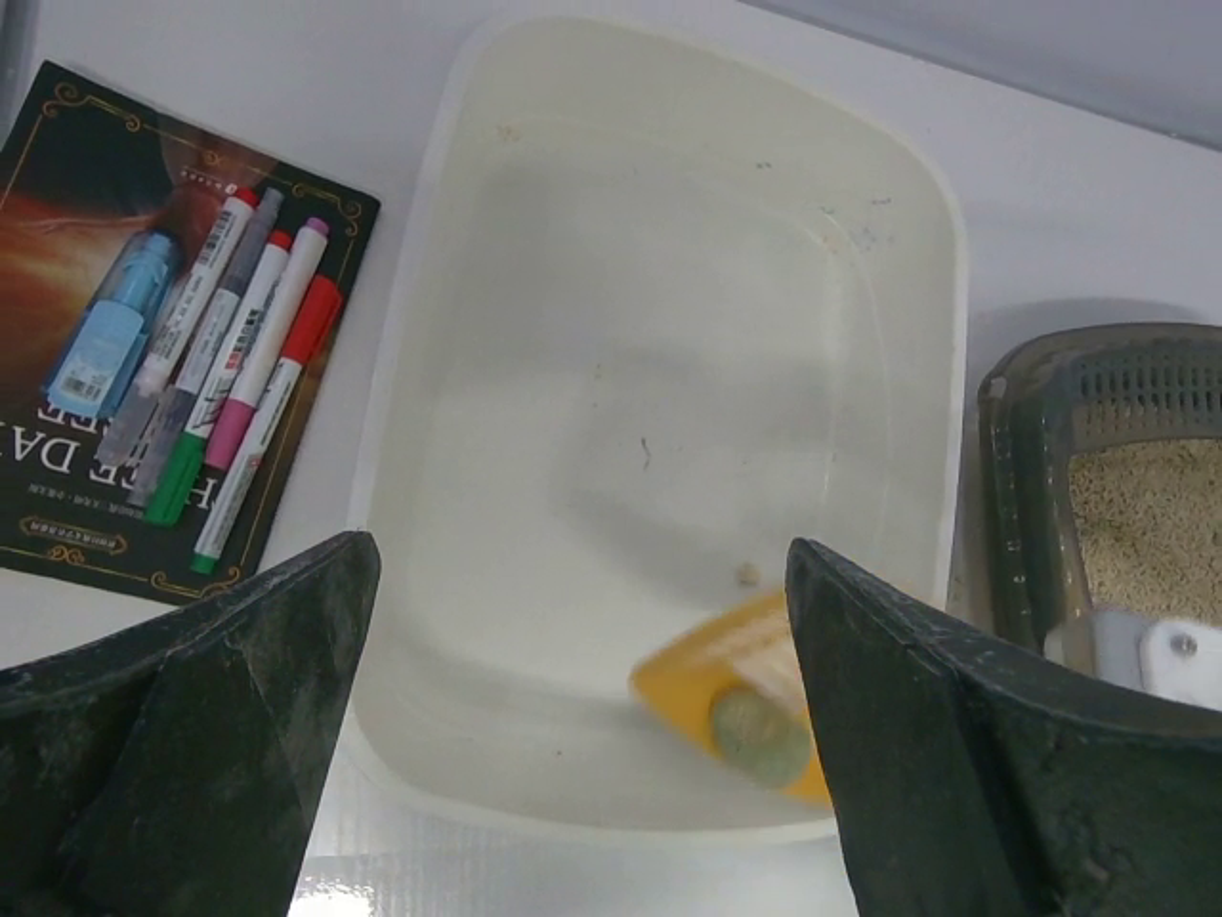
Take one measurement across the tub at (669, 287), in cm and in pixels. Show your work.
Real size ≈ 36.7 cm
Edge pixels: (630, 837), (702, 51)
Apparent size = √((702 - 630)² + (837 - 51)²) = 789 px
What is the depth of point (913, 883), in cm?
8.9
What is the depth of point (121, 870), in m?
0.07
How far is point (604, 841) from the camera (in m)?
0.30
